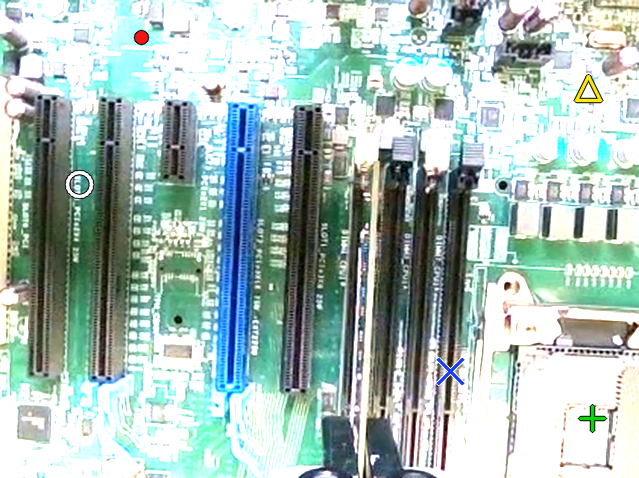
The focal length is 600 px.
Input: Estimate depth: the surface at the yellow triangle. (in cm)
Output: 19.3 centimeters
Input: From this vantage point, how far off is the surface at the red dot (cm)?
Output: 19.5 centimeters
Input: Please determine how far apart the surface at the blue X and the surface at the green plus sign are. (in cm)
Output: 4.9 centimeters
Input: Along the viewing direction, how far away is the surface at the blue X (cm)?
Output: 19.1 centimeters
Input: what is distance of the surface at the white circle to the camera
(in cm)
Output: 19.4 centimeters
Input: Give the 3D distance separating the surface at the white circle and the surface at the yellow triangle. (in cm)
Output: 16.7 centimeters
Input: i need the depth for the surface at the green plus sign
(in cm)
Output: 19.2 centimeters
